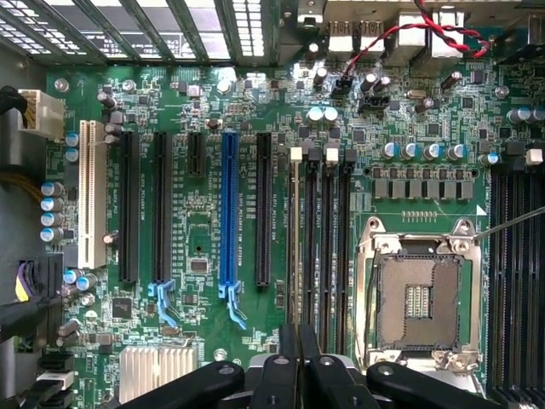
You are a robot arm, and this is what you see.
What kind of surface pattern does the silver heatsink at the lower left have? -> Parallel ridges or fins
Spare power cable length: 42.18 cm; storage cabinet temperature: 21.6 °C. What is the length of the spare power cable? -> The spare power cable is 42.18 cm long.
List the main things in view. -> Circuit board, expansion slots, CPU socket, memory slots, capacitors, heatsink, cables, black gripper
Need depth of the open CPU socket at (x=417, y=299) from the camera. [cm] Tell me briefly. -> 20.6cm, roughly.
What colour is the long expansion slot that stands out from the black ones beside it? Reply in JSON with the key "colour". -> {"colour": "blue"}
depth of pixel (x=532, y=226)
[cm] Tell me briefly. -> Maybe 20.4cm.
